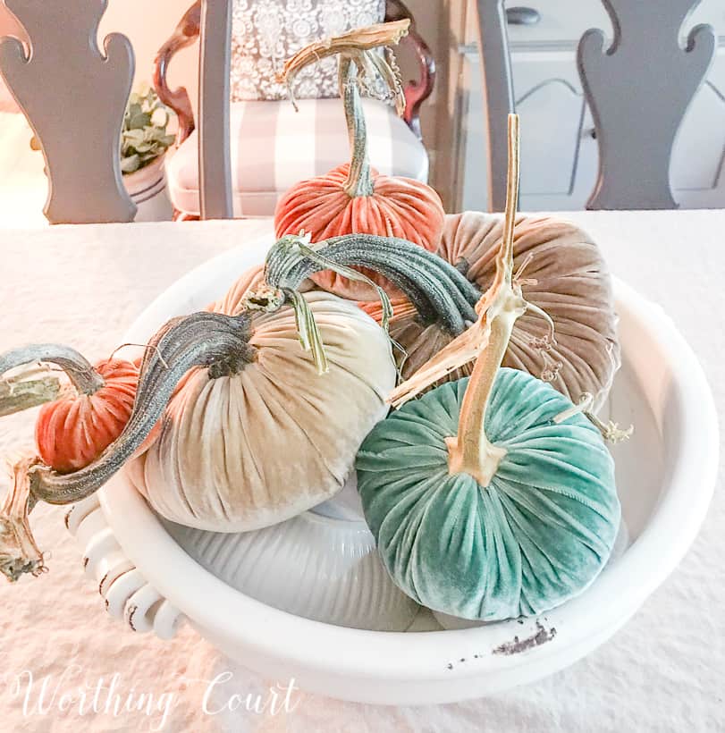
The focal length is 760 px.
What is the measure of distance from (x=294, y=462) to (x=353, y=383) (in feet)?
0.11

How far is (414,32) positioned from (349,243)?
3.53 ft

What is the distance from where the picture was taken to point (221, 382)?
0.26m

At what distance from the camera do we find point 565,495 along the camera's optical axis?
24 cm

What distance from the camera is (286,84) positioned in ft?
0.96

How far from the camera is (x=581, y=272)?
320 millimetres

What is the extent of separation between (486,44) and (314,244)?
57cm

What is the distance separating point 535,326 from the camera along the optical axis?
309mm

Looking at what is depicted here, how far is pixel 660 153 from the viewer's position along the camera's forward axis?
2.63 feet

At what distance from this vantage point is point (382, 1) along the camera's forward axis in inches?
50.3

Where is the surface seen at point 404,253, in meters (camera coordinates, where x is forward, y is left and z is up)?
(0.28, -0.02, 0.04)

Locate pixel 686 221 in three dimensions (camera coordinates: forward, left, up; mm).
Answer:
(611, -261, 117)

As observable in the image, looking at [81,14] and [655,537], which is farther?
[81,14]

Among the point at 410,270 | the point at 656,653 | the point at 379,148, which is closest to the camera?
the point at 410,270

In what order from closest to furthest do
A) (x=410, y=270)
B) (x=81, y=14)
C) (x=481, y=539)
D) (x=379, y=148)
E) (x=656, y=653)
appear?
1. (x=481, y=539)
2. (x=410, y=270)
3. (x=656, y=653)
4. (x=81, y=14)
5. (x=379, y=148)

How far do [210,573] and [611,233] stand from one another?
0.46 metres

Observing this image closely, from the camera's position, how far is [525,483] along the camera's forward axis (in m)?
0.24

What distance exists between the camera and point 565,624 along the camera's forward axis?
9.5 inches

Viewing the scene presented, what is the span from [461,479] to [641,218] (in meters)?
0.45

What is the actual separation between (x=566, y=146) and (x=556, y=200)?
109mm

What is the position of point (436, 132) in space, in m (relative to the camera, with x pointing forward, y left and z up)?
(1.63, -0.16, 0.50)

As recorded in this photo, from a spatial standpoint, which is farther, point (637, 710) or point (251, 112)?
point (251, 112)

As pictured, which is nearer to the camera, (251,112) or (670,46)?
(670,46)
